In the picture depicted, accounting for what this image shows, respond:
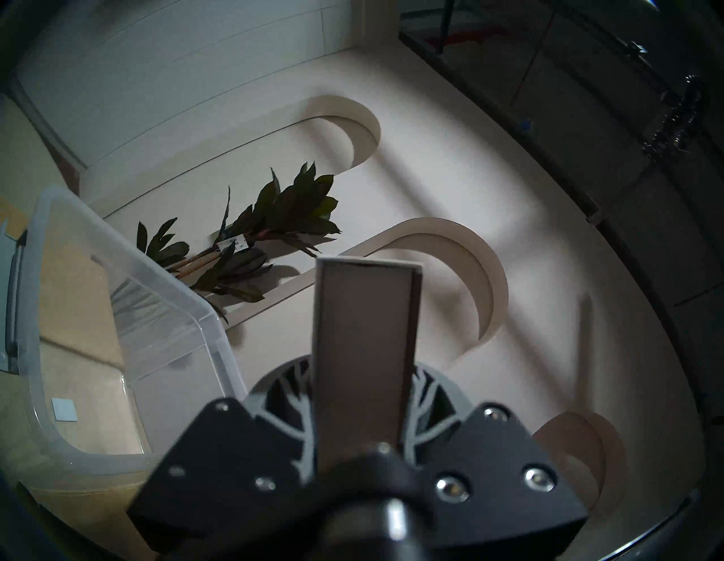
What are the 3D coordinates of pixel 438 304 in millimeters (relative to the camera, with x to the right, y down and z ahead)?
(470, 147, 1591)

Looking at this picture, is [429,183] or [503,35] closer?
[429,183]

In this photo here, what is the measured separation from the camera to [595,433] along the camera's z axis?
1.32 metres

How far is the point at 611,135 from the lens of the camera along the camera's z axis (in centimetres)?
233.5

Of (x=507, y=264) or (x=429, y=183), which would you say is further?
(x=429, y=183)

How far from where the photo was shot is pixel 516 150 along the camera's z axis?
180.0 centimetres

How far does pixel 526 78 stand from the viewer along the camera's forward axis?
2.85 meters

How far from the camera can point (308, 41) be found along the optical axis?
1879 mm

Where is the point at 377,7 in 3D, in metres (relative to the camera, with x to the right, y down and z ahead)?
(0.155, -2.168, 1.827)

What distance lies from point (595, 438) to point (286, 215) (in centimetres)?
211.1

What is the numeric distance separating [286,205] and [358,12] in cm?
190.4

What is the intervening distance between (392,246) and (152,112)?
197.0cm

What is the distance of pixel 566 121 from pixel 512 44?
119.9 cm

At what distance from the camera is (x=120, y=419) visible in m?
0.41

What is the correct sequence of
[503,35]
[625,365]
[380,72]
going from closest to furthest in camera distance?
[625,365] → [380,72] → [503,35]

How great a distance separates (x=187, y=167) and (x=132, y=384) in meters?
1.90

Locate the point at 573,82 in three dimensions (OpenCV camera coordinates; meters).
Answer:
(2.419, -2.218, 2.462)

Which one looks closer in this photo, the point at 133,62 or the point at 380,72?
the point at 133,62

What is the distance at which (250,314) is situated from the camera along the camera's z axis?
1517mm

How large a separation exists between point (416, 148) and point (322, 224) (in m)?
0.98

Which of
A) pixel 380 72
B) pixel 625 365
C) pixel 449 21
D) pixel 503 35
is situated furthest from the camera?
pixel 503 35

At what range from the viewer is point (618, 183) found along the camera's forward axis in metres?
2.33

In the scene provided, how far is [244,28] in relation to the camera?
154.6 centimetres
